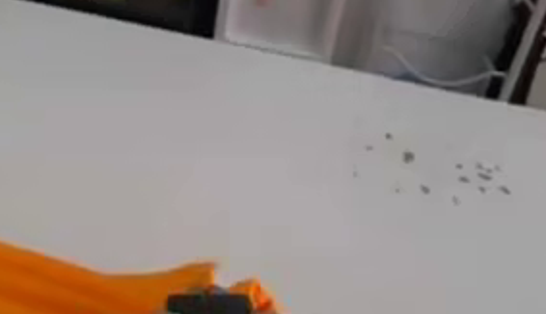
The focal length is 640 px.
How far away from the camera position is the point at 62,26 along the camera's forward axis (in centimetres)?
59.8

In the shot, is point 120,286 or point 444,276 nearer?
point 120,286

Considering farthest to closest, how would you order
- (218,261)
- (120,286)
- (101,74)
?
(101,74) > (218,261) > (120,286)

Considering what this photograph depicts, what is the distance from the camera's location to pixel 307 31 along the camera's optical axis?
159.1 centimetres

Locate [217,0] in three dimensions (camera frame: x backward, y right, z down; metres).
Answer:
(-1.747, -0.158, -0.428)

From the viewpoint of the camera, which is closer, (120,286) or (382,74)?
(120,286)

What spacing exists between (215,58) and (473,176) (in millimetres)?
248

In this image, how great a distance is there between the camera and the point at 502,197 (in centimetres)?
48.1

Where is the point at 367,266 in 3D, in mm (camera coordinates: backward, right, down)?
(-382, 53, 63)

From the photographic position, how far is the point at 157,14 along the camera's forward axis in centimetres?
165.9

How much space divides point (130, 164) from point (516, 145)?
0.323 metres

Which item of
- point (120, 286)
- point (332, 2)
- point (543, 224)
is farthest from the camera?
point (332, 2)

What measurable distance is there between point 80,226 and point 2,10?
35.1 centimetres

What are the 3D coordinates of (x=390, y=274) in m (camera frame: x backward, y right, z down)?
(-0.379, 0.065, 0.067)

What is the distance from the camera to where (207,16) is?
1.749 m

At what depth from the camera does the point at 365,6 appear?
184.1cm

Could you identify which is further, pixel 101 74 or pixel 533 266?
pixel 101 74

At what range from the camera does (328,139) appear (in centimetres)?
50.5

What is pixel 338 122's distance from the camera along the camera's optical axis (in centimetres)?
53.2

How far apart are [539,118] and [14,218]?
47.2 cm

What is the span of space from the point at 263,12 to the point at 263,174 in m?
1.190

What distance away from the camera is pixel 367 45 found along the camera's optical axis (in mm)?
1880

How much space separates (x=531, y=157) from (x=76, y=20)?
0.430 metres
